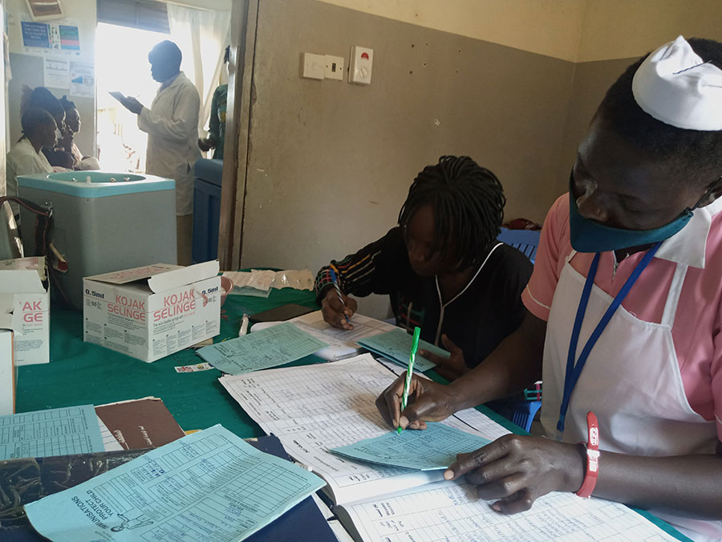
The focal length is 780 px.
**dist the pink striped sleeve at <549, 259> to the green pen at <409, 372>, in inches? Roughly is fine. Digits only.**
12

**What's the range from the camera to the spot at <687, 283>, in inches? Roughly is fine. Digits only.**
36

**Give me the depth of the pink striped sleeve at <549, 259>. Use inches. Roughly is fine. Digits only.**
44

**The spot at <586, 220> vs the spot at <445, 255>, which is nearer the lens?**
spot at <586, 220>

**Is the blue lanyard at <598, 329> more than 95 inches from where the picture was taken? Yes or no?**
no

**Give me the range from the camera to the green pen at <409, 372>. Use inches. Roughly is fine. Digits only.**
38

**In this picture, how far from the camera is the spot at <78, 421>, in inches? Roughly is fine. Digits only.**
36

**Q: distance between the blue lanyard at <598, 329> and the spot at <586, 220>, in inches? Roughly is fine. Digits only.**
6

